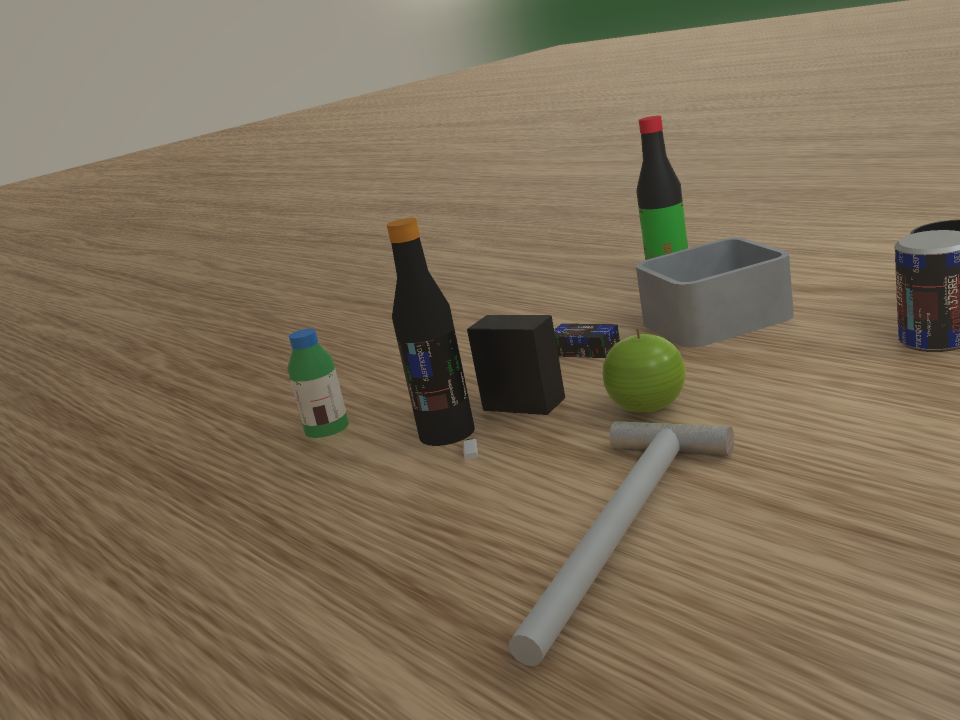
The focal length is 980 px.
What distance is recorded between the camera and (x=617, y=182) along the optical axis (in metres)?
2.107

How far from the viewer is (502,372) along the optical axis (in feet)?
3.438

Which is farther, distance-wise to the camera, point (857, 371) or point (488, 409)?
point (488, 409)

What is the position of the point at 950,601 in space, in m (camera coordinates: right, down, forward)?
(0.308, 0.158, 0.644)

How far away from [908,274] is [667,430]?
31.7 cm

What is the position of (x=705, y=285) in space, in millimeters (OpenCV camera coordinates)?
(256, -85, 1119)

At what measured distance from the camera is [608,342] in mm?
1168

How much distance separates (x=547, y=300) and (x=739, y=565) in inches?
29.00

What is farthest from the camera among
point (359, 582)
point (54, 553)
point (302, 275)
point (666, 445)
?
point (302, 275)

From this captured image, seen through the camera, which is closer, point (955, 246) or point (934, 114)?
point (955, 246)

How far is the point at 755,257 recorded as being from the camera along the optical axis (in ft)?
3.999

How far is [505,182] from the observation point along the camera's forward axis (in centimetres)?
235.0

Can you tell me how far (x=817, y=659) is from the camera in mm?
616

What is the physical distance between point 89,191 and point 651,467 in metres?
3.477

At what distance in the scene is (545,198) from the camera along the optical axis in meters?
2.089

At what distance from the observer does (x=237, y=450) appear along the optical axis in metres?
1.107

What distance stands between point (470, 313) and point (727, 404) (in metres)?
0.526
